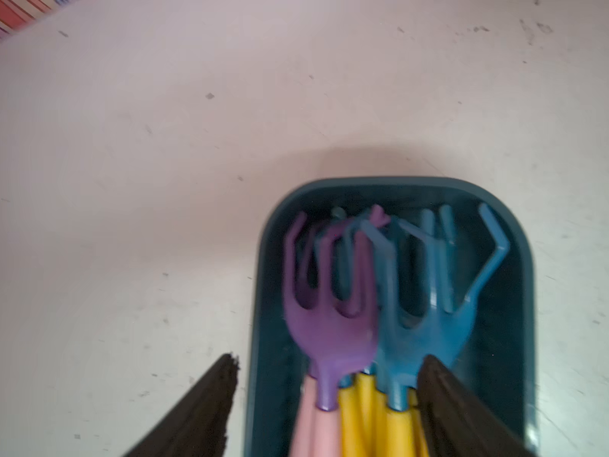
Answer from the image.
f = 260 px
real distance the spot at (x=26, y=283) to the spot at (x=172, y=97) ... 28.7 cm
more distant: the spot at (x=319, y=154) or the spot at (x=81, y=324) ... the spot at (x=81, y=324)
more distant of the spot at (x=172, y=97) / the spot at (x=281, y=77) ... the spot at (x=172, y=97)
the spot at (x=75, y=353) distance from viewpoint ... 31.4 cm
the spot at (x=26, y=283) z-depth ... 34.9 cm
